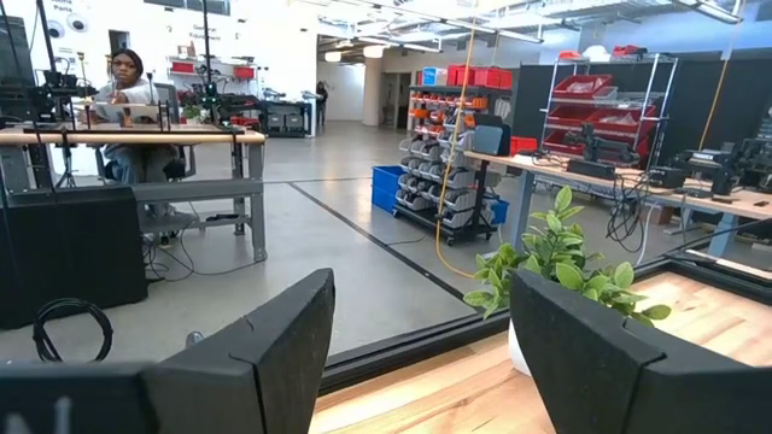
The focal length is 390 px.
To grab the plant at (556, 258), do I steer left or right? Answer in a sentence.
The plant at (556, 258) is positioned to the gripper's right.

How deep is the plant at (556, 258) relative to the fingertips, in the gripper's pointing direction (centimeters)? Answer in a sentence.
The forward distance from the fingertips along the gripper's axis to the plant at (556, 258) is 21.1 centimetres.

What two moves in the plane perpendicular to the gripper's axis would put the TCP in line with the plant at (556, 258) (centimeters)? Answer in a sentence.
In the end effector's frame, pointing the fingers straight at the plant at (556, 258) calls for a shift of 13.5 centimetres right and 9.1 centimetres down.

